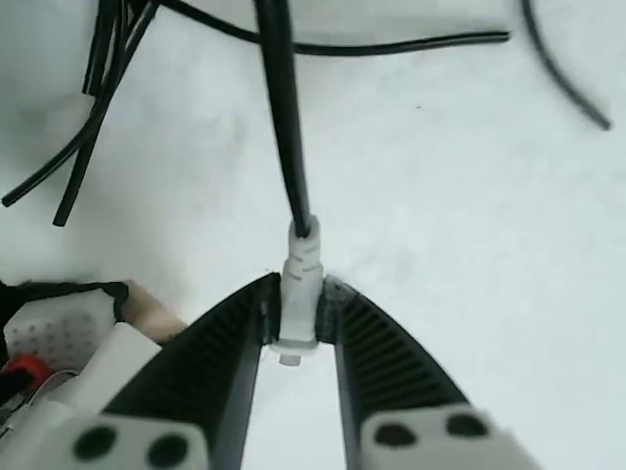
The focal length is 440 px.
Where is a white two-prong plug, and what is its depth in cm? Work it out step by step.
Position in the image: (298, 288)
Edge pixels: (281, 288), (321, 293)
Size in pixels = sqrt((321 - 281)^2 + (293 - 288)^2) = 40 px
Physical size: about 1.1 cm
Depth = focal length * physical size / size in pixels = 440 * 1.1 / 40 = 12.1 cm
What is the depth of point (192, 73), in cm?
16.4
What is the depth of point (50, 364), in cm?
22.4
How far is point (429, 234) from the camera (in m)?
0.189
